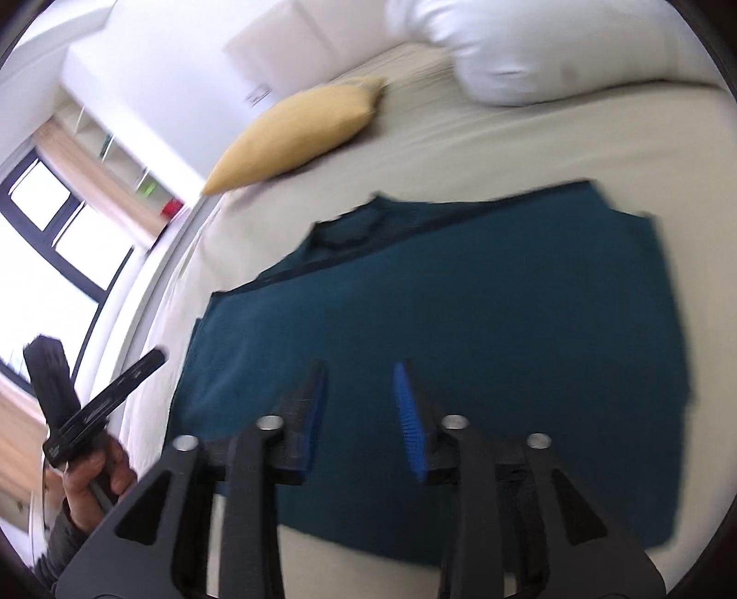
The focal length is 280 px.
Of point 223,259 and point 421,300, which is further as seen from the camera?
point 223,259

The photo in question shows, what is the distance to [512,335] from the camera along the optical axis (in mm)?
133

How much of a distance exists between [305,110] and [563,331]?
53.5 cm

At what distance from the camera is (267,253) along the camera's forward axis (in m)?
0.335

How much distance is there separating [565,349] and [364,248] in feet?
0.556

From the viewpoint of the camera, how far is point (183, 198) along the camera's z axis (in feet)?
5.827

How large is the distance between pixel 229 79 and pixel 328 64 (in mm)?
780

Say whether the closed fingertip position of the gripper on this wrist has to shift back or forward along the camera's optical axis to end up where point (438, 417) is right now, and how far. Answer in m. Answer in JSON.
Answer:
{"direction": "back", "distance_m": 0.052}

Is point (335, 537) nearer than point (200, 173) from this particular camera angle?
Yes

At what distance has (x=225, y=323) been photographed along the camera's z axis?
11.80 inches

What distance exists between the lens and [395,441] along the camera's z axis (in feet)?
0.447

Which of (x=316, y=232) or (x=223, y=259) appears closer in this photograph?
(x=316, y=232)

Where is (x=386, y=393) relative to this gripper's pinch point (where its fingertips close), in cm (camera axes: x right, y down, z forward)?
(1.3, 1.8, 2.6)

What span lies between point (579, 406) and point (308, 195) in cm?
37.3

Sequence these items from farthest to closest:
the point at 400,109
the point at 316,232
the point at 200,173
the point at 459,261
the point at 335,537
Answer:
the point at 200,173 → the point at 400,109 → the point at 316,232 → the point at 459,261 → the point at 335,537

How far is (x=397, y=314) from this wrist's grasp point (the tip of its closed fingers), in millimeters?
62

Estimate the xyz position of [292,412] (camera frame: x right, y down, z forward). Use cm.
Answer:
(-2.2, 3.6, 8.3)

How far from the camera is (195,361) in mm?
299

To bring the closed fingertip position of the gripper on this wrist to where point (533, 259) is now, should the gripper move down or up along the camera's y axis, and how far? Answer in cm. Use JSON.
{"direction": "up", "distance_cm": 6.0}

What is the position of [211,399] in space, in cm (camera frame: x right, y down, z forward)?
(-15.1, 10.1, 24.2)

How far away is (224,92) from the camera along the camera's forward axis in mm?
1405

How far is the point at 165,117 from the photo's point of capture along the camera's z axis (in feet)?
4.202

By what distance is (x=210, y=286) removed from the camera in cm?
39.0

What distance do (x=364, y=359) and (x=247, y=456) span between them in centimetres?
12.0

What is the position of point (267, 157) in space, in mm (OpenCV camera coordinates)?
(-171, -256, 447)

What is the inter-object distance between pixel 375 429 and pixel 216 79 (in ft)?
7.230

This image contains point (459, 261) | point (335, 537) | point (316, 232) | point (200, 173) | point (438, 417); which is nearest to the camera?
point (438, 417)
